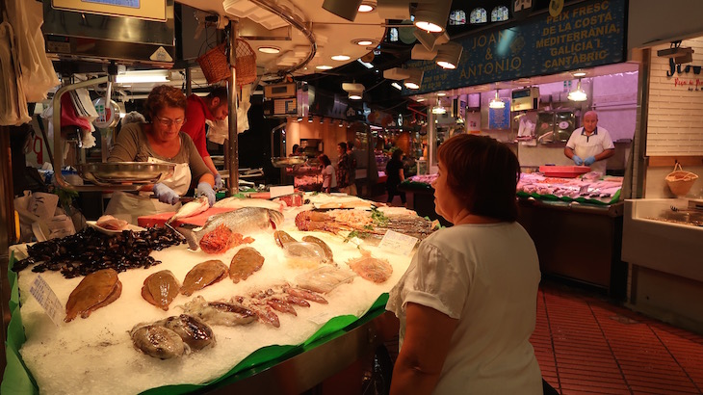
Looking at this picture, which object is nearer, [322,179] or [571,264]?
[571,264]

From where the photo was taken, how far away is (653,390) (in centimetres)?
351

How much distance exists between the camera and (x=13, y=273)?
6.44 feet

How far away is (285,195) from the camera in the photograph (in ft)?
14.5

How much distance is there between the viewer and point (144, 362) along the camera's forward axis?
1.28 metres

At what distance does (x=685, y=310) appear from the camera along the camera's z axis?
15.6ft

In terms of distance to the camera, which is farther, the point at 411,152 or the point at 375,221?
the point at 411,152

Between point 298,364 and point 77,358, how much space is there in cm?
66

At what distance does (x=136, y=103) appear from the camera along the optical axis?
14.7m

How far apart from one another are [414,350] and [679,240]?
15.1 ft

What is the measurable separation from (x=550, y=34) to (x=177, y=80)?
24.6 feet

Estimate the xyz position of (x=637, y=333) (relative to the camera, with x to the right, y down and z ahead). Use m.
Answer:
(3.01, 1.44, 4.58)

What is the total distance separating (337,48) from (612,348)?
4.57 m

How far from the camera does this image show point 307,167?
444 inches

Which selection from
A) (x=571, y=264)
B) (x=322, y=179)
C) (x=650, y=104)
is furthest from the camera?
(x=322, y=179)

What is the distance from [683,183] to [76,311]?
618 centimetres

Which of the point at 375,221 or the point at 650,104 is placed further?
the point at 650,104

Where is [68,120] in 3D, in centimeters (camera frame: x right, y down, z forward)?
(-376, -102, 578)

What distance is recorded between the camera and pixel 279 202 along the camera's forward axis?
3.92 m

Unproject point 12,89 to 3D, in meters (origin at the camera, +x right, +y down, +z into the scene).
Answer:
(-1.39, -0.45, 1.78)

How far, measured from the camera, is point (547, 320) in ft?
16.3

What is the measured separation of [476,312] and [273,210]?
6.33 feet

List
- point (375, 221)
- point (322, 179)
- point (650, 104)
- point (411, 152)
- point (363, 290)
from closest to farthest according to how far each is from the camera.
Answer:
1. point (363, 290)
2. point (375, 221)
3. point (650, 104)
4. point (322, 179)
5. point (411, 152)
